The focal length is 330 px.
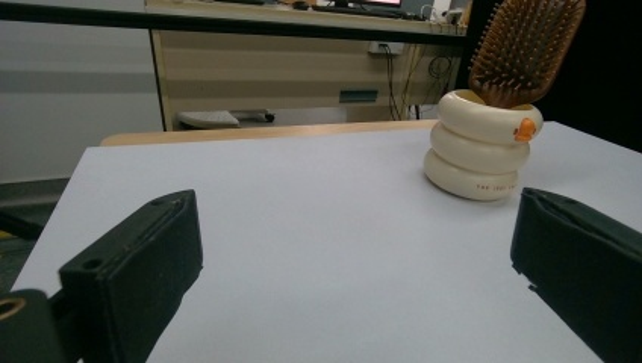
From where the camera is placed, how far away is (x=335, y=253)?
25.9 cm

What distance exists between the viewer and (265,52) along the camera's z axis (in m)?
1.399

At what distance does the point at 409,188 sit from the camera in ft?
1.194

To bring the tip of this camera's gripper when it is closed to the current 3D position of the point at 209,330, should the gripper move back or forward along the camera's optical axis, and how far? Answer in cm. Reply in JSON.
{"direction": "forward", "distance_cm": 7.7}

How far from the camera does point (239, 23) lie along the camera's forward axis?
1.014 meters

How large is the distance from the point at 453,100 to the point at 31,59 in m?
1.381

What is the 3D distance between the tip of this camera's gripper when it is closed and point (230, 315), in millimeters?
133

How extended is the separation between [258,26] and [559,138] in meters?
0.879

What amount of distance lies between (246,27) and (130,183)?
0.858 metres

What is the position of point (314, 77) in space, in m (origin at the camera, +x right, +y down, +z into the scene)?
(-0.035, -0.487, 1.539)

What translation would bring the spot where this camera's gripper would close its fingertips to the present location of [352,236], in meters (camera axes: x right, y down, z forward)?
(0.016, 0.039, 0.166)

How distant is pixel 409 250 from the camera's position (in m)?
0.271

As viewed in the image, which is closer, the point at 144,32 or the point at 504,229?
the point at 504,229

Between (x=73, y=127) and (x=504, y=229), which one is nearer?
(x=504, y=229)

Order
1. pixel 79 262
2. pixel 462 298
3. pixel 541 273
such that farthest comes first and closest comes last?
pixel 462 298 → pixel 541 273 → pixel 79 262

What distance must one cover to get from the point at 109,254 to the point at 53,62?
1.440m

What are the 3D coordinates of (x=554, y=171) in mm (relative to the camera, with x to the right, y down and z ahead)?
(315, -14, 440)

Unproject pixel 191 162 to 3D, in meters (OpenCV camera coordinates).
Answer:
(-0.146, -0.022, 0.369)

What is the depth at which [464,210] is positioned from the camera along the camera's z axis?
0.332m

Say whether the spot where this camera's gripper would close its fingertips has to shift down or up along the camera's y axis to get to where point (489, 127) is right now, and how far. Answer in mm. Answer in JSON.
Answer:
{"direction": "up", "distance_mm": 59}

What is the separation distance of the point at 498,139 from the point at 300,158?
217mm

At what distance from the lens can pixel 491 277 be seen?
251 millimetres

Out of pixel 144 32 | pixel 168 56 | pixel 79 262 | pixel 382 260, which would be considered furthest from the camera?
pixel 168 56

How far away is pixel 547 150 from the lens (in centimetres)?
51.1

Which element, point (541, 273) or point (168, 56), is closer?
point (541, 273)

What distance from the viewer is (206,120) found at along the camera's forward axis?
187.4 cm

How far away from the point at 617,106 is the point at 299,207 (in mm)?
1011
